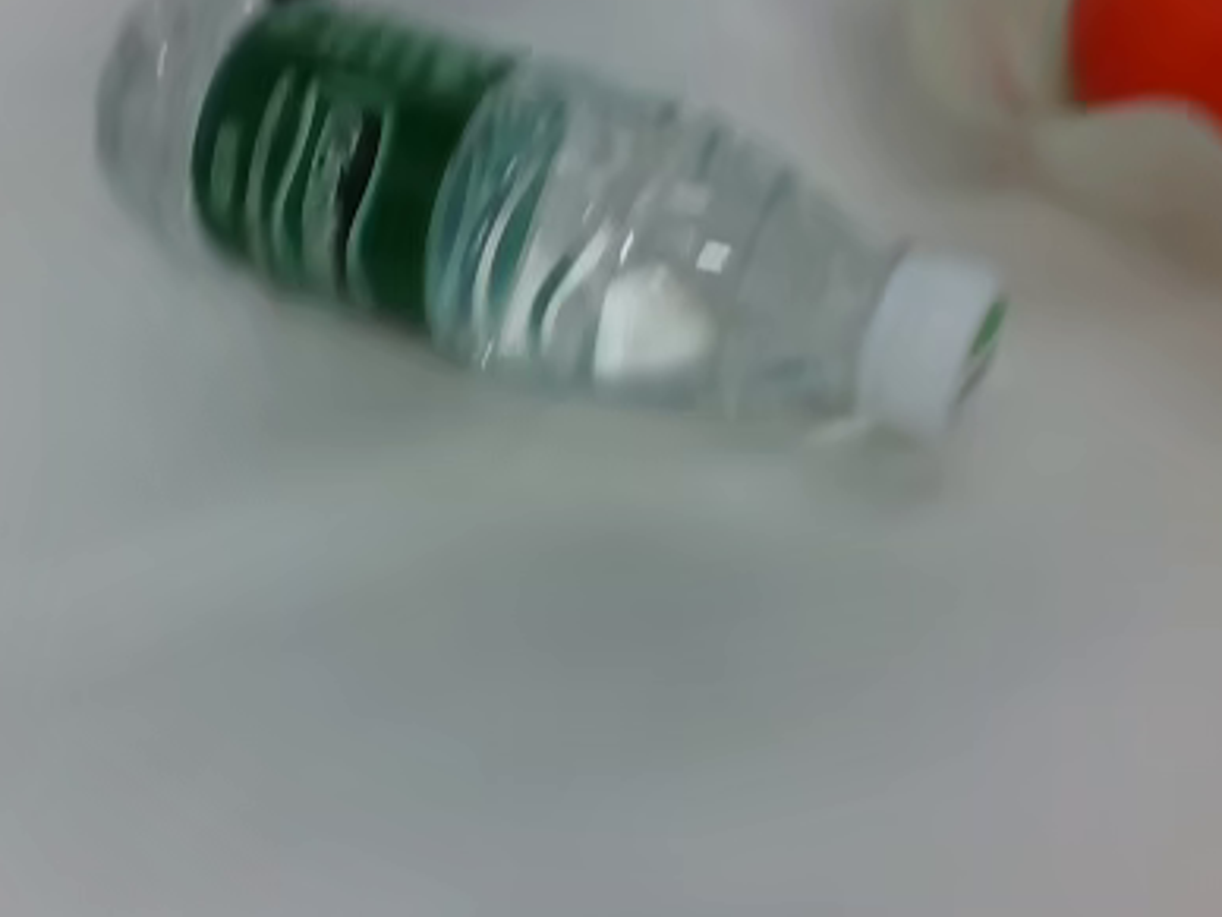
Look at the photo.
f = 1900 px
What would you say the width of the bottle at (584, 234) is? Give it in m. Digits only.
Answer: 0.058
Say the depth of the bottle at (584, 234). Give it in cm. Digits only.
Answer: 34.0
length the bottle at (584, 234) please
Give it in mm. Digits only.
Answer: 176
